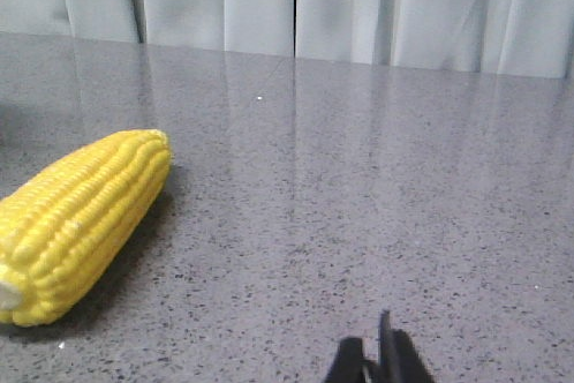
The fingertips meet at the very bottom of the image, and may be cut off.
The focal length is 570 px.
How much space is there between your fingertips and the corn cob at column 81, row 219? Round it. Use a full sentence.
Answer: The distance separating the corn cob at column 81, row 219 from the fingertips is 7 in.
